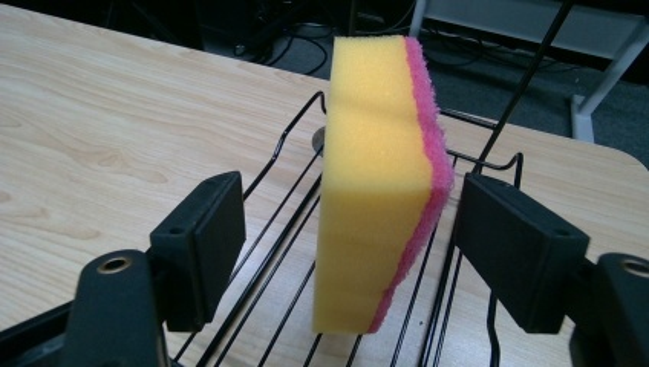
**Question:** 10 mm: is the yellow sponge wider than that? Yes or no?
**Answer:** Yes

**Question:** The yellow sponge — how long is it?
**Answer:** At its longest, the yellow sponge measures roughly 116 mm.

